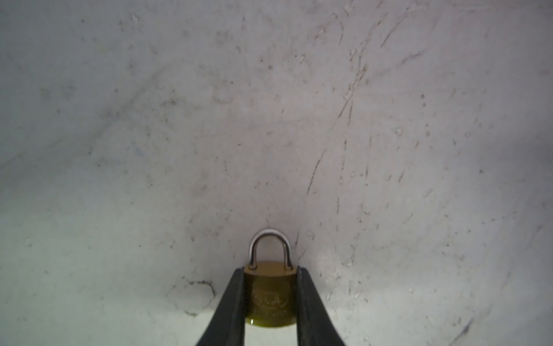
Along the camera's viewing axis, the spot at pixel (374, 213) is 98 mm out.
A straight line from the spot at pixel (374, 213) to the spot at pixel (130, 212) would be 120 mm long.
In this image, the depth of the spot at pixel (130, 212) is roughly 95 mm.
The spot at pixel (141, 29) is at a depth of 87 mm.
